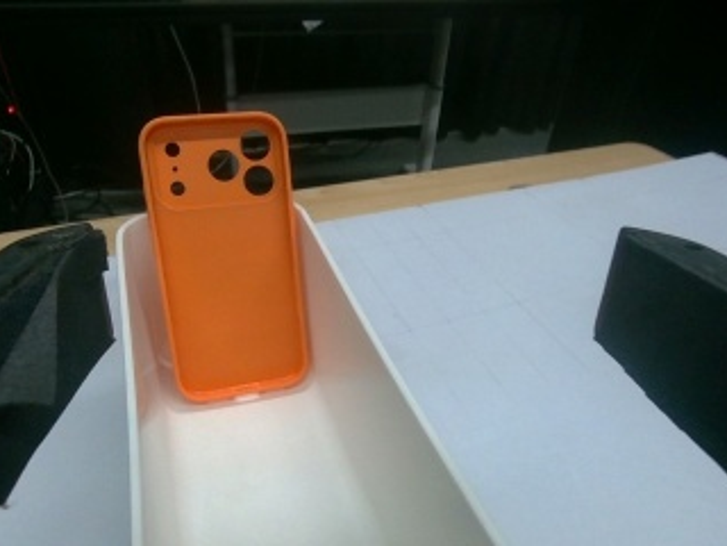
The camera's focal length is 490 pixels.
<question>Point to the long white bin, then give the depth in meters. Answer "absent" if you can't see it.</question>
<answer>(394, 387), 0.18 m</answer>
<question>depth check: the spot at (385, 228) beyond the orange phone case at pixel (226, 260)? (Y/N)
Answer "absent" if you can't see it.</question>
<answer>Y</answer>
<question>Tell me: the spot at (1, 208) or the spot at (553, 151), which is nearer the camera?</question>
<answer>The spot at (1, 208) is nearer.</answer>
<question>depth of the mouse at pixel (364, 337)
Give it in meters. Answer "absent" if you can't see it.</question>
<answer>absent</answer>
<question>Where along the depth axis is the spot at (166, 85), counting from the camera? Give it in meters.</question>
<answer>Its depth is about 1.51 m.</answer>
